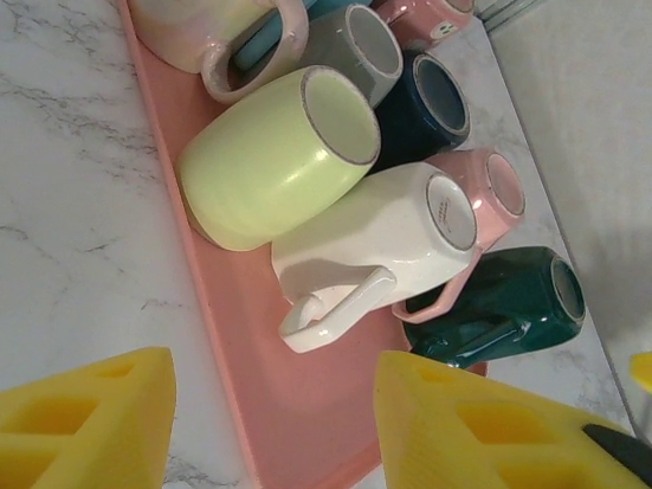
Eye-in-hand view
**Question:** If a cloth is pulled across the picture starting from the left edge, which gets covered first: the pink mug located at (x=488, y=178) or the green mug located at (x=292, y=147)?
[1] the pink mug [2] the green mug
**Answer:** 2

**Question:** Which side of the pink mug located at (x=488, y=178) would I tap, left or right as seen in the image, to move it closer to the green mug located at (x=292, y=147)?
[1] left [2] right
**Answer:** 2

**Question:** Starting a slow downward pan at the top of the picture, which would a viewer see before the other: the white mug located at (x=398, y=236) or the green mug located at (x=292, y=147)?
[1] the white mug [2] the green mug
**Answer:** 2

